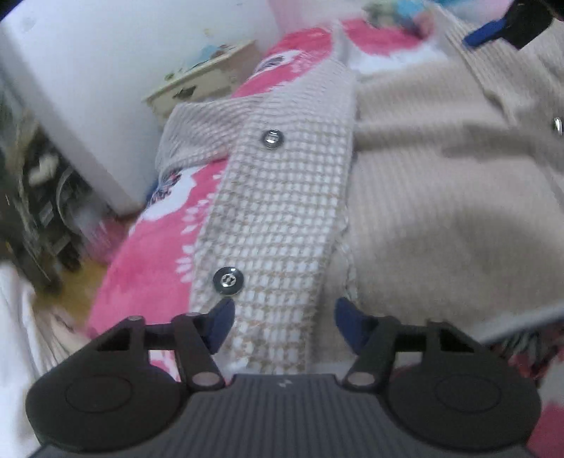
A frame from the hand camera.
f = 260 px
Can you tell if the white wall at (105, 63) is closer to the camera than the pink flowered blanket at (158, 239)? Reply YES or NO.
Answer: NO
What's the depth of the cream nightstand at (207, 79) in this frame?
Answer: 0.976 meters
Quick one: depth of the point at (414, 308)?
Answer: 0.171 meters
